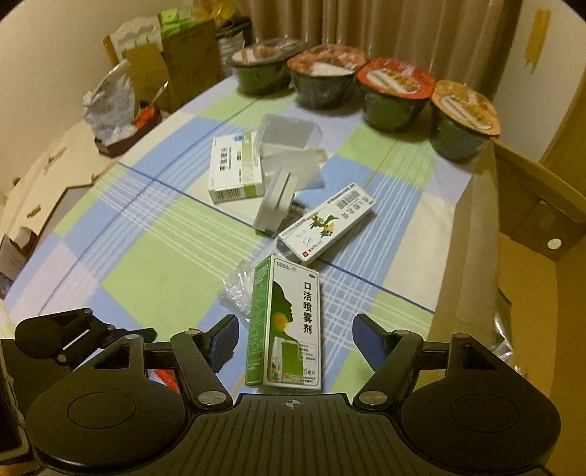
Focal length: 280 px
nearest pick (the white-green box at (234, 177), the green spray box at (284, 352)) = the green spray box
straight-line distance the green spray box at (284, 352) to the white-green box at (234, 177) = 0.223 m
breadth of the green spray box at (284, 352) = 0.061 m
the white-green box at (234, 177) span across = 0.067 m
